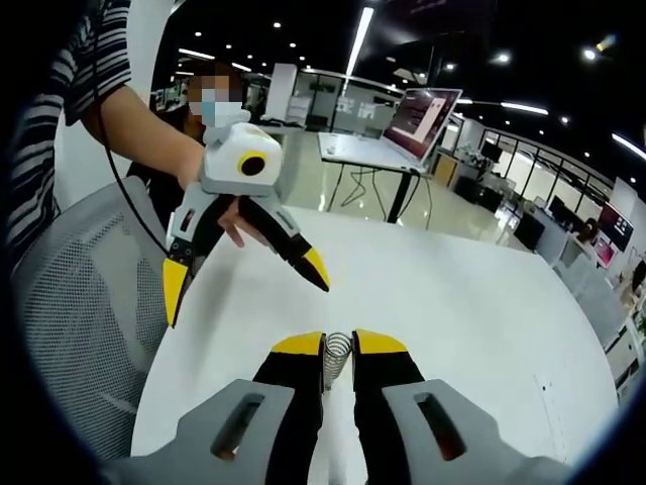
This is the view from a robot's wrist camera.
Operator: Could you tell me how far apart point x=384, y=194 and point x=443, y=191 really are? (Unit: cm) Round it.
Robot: 214 cm
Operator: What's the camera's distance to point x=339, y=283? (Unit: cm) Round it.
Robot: 33 cm
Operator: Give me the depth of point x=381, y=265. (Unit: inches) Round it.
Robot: 15 in
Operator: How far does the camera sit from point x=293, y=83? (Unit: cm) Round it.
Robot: 435 cm
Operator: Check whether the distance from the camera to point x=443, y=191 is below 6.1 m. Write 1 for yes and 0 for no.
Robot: 1
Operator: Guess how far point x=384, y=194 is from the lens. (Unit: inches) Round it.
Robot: 118 in
